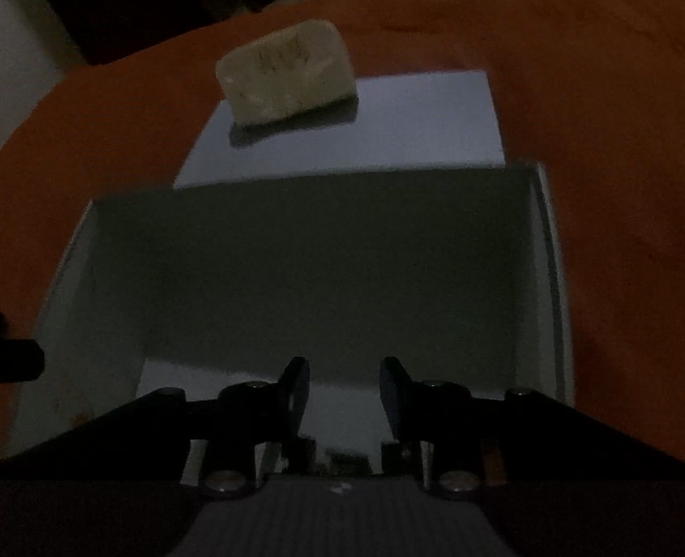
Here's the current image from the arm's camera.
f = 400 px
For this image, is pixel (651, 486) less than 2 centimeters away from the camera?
no
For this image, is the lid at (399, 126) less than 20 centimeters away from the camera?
no
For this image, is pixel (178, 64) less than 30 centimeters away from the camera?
no
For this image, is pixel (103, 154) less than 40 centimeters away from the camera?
no
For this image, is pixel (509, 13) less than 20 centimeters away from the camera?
no
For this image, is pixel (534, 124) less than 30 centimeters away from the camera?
no
